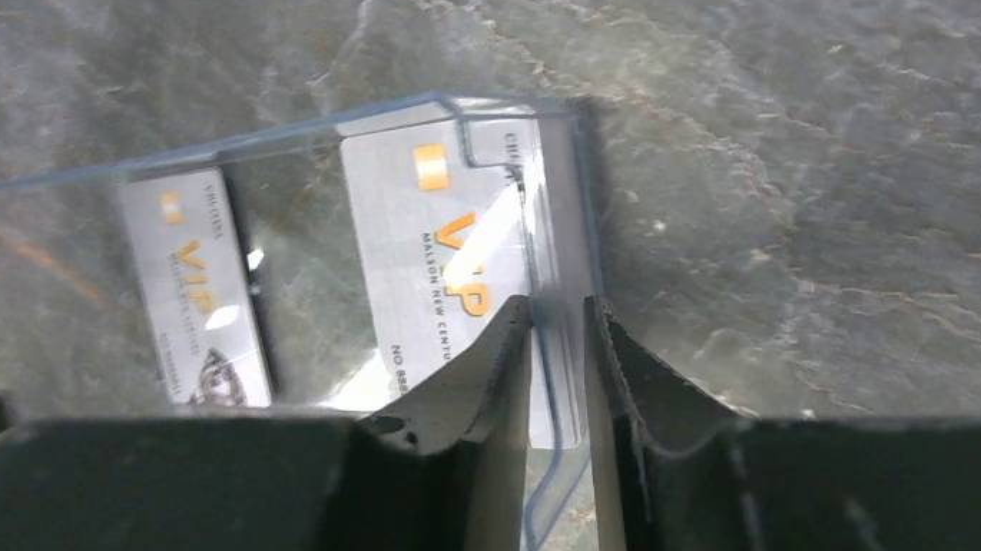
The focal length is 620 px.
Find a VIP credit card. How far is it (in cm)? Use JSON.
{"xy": [176, 205], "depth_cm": 22.0}
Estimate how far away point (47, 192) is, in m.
0.254
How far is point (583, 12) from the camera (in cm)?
15.8
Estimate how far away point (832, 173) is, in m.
0.145
